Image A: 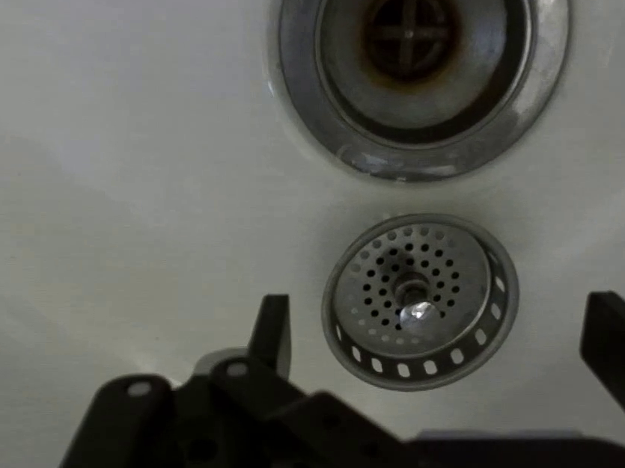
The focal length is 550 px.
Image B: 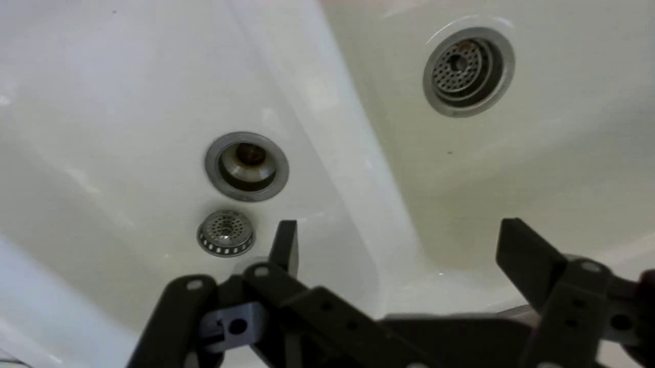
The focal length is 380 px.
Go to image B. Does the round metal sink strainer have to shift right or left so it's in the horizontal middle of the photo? right
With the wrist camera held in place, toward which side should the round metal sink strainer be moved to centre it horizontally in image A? left
